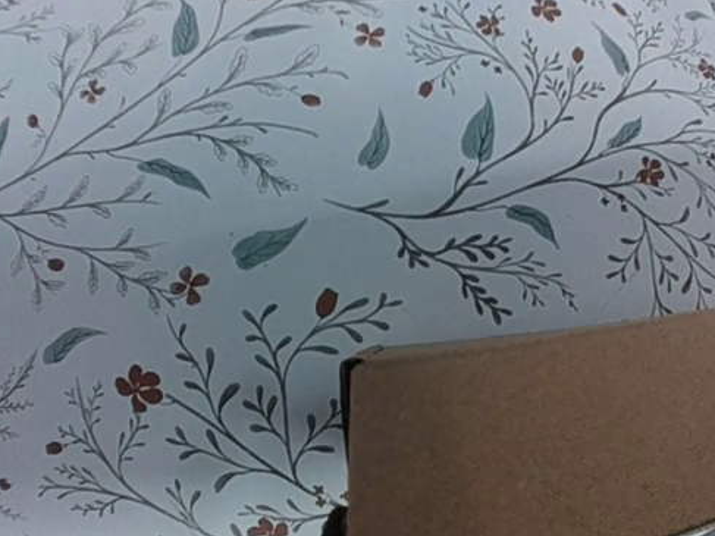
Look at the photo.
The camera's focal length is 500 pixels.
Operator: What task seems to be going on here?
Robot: It isn't clear, but the gripper may be holding or moving a plain brown object over a patterned surface.
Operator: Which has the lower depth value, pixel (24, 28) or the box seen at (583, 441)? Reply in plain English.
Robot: The box seen at (583, 441) is closer.
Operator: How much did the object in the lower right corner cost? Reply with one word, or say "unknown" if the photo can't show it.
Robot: Unknown
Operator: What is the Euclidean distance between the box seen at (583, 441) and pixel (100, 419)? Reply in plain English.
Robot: Close to 180 millimetres.
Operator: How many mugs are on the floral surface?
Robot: There are no mugs in view.
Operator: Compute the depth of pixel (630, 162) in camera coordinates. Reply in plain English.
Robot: Roughly 208 millimetres.
